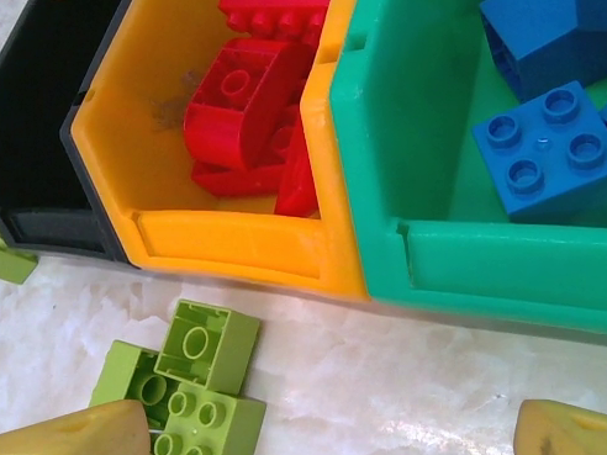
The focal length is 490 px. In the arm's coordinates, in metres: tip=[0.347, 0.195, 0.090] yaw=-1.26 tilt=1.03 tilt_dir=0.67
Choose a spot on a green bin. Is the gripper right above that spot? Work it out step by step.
Green bin: pixel (527, 275)
Going straight down, the gripper lands at: (455, 450)
Offset right in the picture ≈ 0.036 m
Offset up in the picture ≈ 0.037 m
Picture right, in the arm's axes = (cos(yaw), sin(yaw)) = (cos(-1.26), sin(-1.26)) = (0.306, -0.952)
Picture up, in the arm's axes = (-sin(yaw), cos(yaw)) = (0.952, 0.306)
Move = offset right × picture right + offset up × picture up = 0.036 × (0.306, -0.952) + 0.037 × (0.952, 0.306) = (0.046, -0.023) m
New position = tip + move = (0.347, 0.195) + (0.046, -0.023) = (0.393, 0.172) m
Distance to move = √(0.046² + (-0.023)²) = 0.051 m
Lined up (within 0.02 m)? 0.051 ≥ 0.02, so no
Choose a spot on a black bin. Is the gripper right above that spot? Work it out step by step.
Black bin: pixel (35, 139)
Going straight down, the gripper lands at: (455, 450)
Offset right in the picture ≈ -0.213 m
Offset up in the picture ≈ 0.174 m
Picture right, in the arm's axes = (cos(yaw), sin(yaw)) = (cos(-1.26), sin(-1.26)) = (0.306, -0.952)
Picture up, in the arm's axes = (-sin(yaw), cos(yaw)) = (0.952, 0.306)
Move = offset right × picture right + offset up × picture up = -0.213 × (0.306, -0.952) + 0.174 × (0.952, 0.306) = (0.100, 0.256) m
New position = tip + move = (0.347, 0.195) + (0.100, 0.256) = (0.447, 0.451) m
Distance to move = √(0.100² + 0.256²) = 0.275 m
Lined up (within 0.02 m)? 0.275 ≥ 0.02, so no
